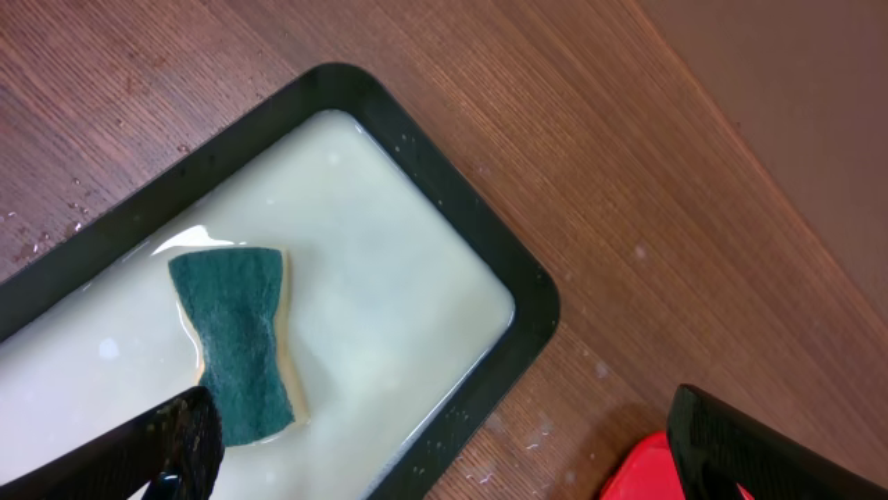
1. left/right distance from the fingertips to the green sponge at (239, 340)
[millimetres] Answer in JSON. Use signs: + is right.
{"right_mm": -91}
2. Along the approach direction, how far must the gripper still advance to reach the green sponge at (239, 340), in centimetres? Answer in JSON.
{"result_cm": 9.2}
